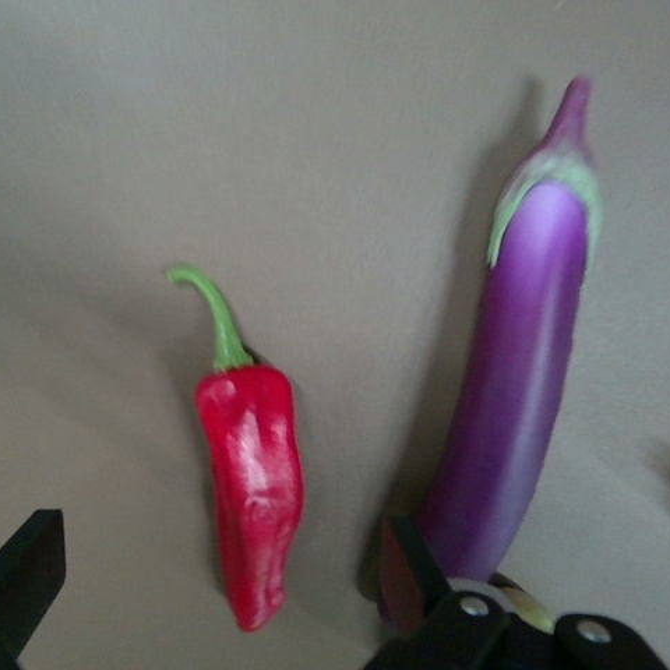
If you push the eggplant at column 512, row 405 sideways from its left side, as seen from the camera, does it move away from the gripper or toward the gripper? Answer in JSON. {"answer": "away from the gripper"}
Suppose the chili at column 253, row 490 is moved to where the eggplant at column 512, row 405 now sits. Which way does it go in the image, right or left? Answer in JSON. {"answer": "right"}
